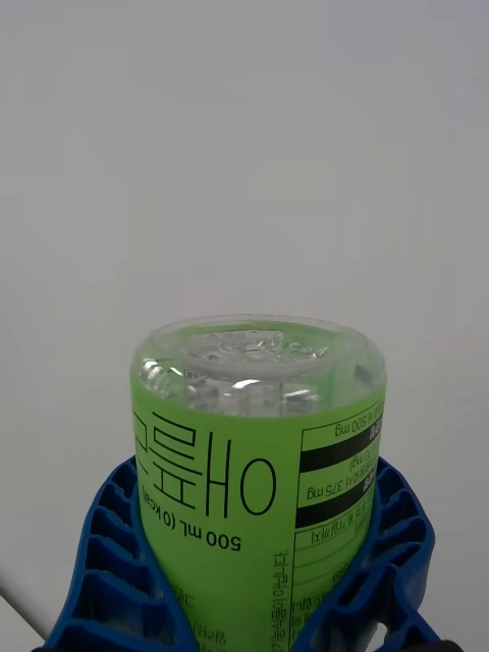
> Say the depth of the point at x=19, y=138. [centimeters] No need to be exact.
About 30 centimeters from the camera.
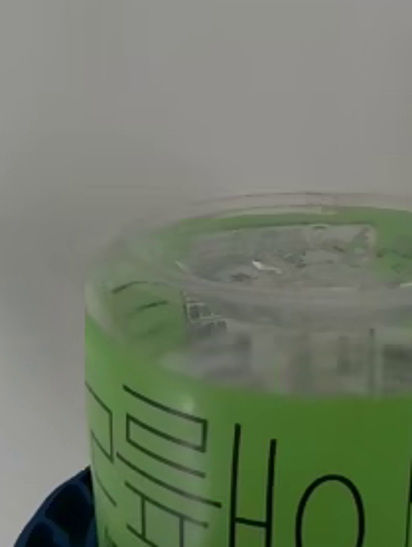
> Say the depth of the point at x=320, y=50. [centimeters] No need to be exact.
About 16 centimeters from the camera.
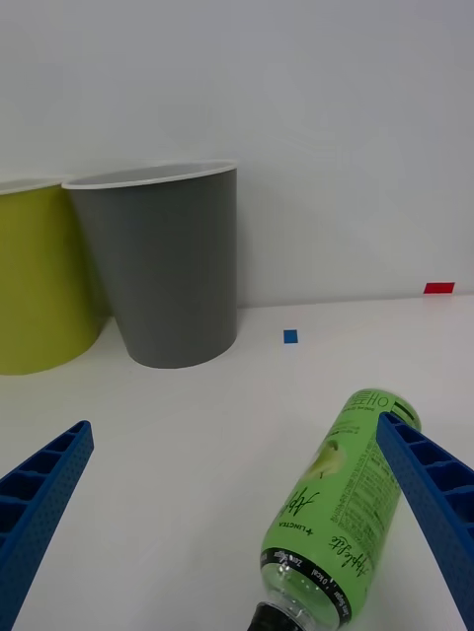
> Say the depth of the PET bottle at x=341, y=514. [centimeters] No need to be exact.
About 22 centimeters from the camera.
